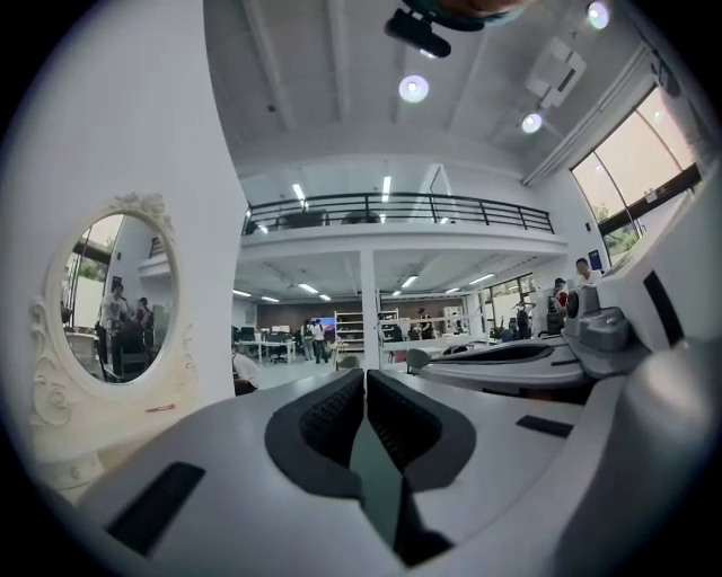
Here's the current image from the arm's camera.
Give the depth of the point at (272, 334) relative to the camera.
Approximately 5.66 metres

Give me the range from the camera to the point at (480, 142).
Approximately 3.10 metres

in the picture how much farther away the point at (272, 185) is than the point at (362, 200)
Approximately 0.67 metres

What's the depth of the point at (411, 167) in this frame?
Approximately 3.72 metres

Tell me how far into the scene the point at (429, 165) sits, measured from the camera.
Approximately 3.60 metres

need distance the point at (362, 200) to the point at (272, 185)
Approximately 2.73 metres

